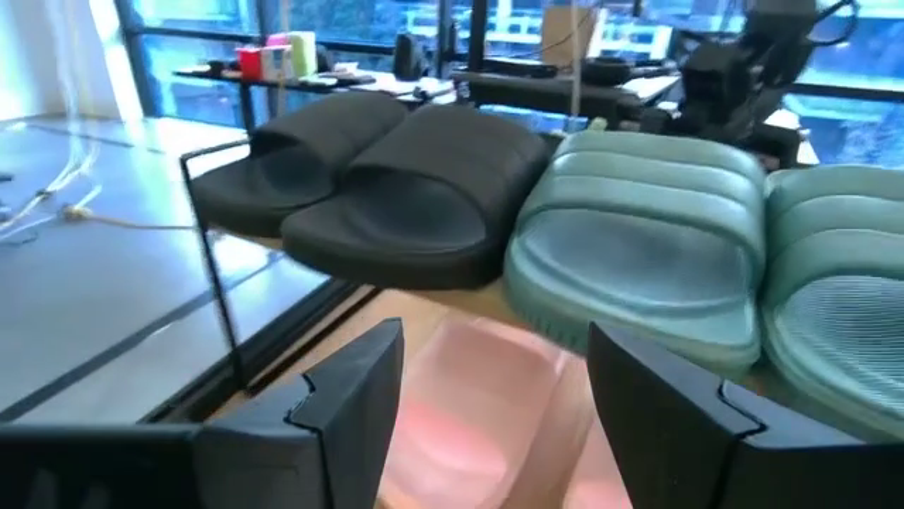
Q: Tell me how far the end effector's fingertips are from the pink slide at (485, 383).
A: I'd put it at 7.6 inches.
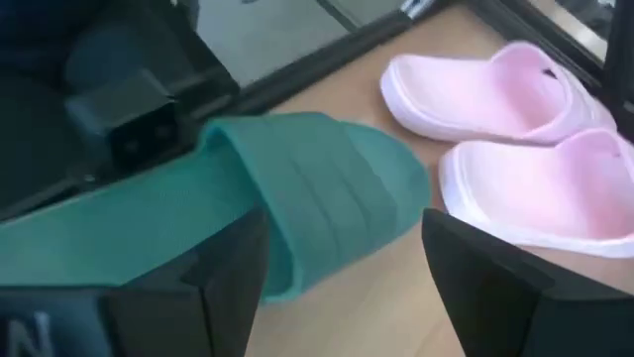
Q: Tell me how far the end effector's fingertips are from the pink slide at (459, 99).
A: I'd put it at 8.8 inches.
